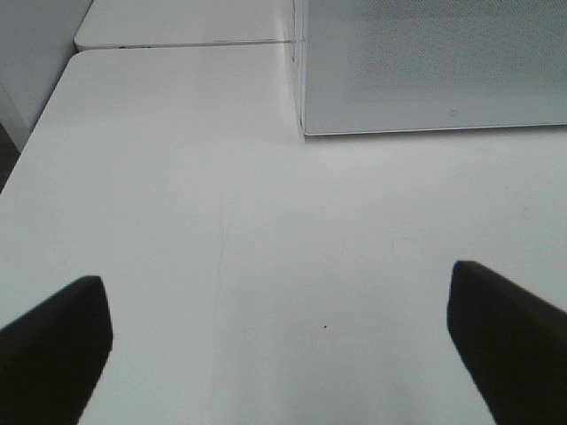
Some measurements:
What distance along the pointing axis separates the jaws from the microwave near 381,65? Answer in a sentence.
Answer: Along the tool axis, the microwave near 381,65 sits beyond the tool tip by 0.373 m.
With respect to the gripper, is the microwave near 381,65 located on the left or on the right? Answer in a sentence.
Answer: Measured against the claw, the microwave near 381,65 lies right.
